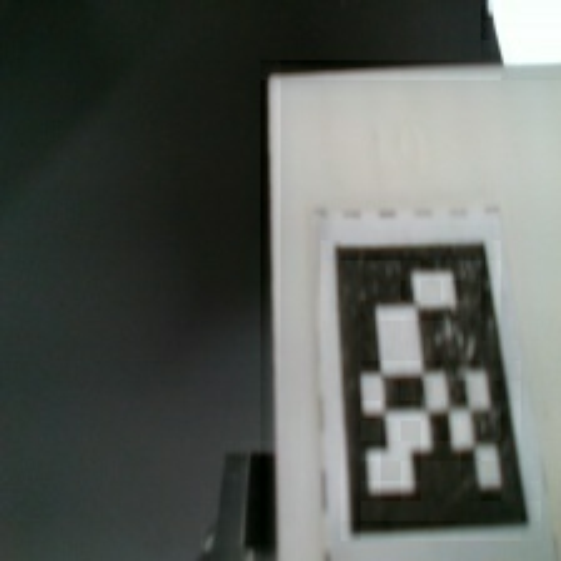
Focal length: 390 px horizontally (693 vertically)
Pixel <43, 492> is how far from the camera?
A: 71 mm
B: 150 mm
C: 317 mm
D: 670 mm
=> B
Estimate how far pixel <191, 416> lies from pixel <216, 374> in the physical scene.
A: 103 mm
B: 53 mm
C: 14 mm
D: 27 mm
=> C
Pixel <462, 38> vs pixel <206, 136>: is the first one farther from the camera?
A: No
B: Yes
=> B
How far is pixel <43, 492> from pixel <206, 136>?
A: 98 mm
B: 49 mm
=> A
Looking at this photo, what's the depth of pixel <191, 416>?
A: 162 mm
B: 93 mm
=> A
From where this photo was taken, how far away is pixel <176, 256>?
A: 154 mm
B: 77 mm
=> A
